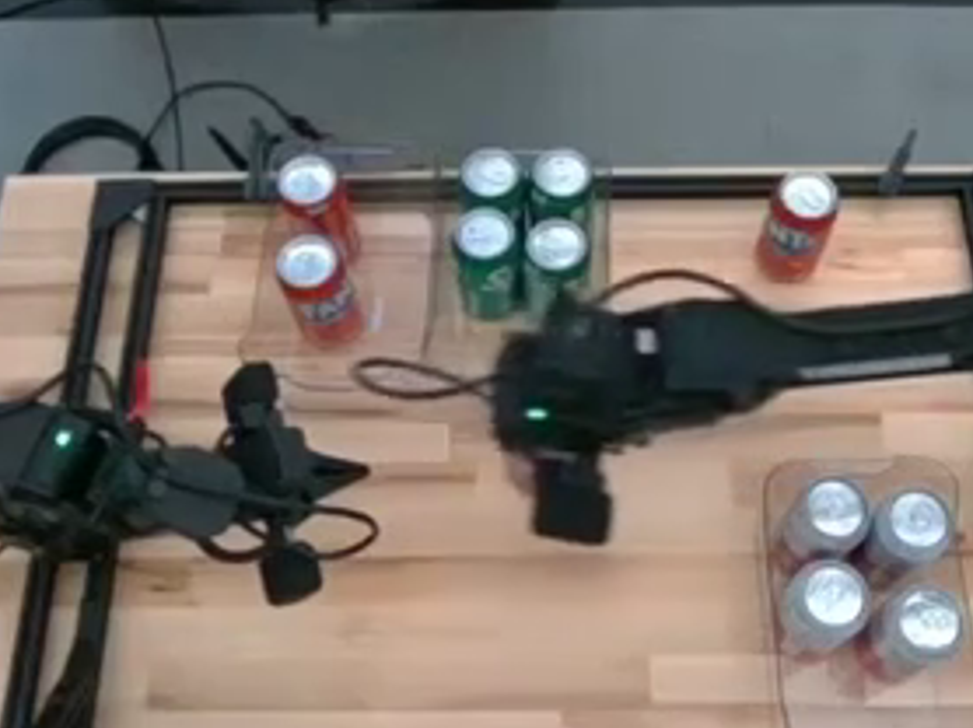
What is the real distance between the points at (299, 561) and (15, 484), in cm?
20.3
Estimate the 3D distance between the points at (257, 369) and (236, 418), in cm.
6.9
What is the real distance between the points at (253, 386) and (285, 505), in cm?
9.7
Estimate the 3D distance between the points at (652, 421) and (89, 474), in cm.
39.7
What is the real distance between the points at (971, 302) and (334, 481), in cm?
50.2
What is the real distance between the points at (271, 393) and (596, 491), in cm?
26.6
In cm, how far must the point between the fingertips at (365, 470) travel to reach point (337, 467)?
3.1
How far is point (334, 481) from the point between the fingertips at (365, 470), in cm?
3.8
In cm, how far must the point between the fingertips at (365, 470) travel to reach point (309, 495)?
7.6
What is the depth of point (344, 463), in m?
0.911
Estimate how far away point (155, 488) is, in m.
0.728
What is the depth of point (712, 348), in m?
0.696
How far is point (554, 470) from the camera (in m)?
0.858
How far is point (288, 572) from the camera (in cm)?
83.2
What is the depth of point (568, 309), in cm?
87.2
